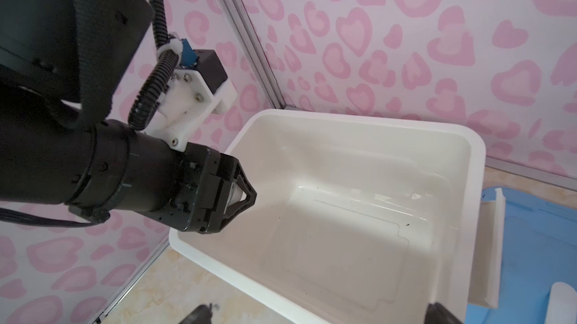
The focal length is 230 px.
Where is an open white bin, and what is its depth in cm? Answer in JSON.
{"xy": [476, 151], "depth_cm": 22.8}
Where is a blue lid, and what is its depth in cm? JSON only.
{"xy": [558, 246], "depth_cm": 30.0}
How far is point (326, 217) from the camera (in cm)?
42.9
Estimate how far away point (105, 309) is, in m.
0.49
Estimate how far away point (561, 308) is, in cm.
26.5
